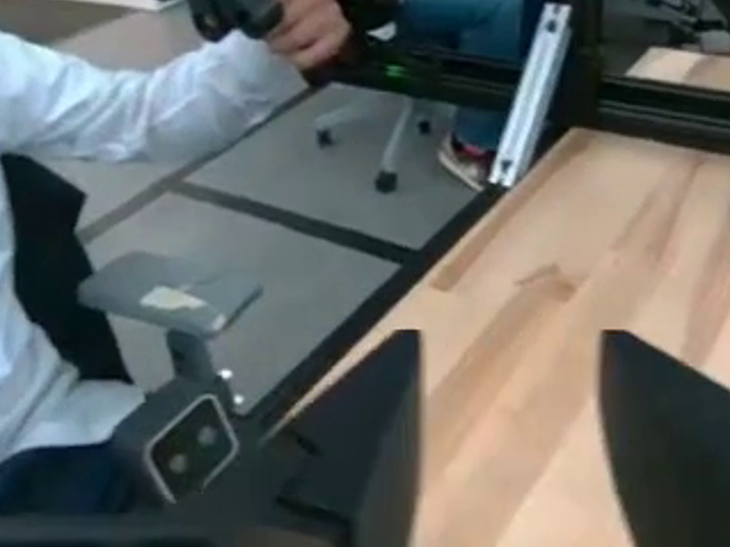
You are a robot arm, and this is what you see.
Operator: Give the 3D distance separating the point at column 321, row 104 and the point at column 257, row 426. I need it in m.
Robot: 2.467 metres
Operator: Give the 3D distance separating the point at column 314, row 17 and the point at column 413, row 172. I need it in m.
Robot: 1.656 metres
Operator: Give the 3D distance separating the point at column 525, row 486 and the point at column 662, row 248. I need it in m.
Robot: 0.209 metres
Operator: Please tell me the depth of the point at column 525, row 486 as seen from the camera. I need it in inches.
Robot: 14.1 inches
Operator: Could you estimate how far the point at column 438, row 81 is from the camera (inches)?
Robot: 28.1 inches
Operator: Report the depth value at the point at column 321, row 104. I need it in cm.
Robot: 277.7 centimetres
